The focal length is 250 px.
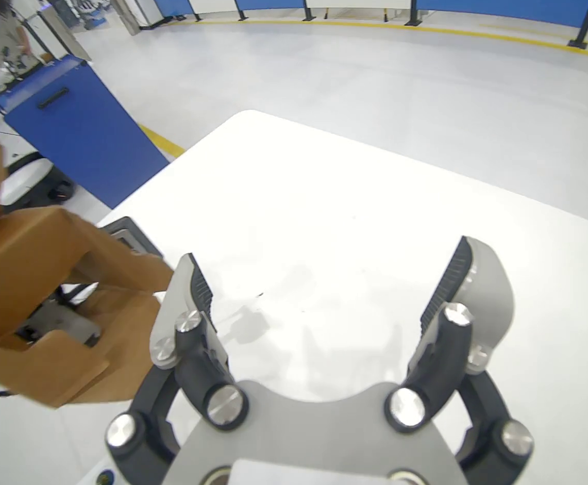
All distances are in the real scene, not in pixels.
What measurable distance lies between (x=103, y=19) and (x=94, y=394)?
757.5cm

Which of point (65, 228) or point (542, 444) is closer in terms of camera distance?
point (65, 228)

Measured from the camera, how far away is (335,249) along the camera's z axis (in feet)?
1.358

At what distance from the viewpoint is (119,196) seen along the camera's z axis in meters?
1.422

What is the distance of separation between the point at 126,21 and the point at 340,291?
7.256 m

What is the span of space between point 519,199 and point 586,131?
5.092 ft

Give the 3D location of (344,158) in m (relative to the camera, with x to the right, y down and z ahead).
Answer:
(0.117, -0.184, 0.529)

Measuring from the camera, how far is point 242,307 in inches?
15.70

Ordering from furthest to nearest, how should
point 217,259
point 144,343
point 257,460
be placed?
point 217,259 > point 144,343 > point 257,460

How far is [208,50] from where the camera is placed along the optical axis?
351.7 cm

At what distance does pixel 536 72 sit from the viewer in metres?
1.489

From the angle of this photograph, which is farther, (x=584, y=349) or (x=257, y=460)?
(x=584, y=349)

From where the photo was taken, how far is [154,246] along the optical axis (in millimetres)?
292

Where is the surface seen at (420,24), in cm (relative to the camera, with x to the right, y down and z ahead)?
(132.2, -227.1, 233.8)

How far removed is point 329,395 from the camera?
0.304 m

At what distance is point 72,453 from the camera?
1.301ft

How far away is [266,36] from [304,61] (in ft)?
4.219
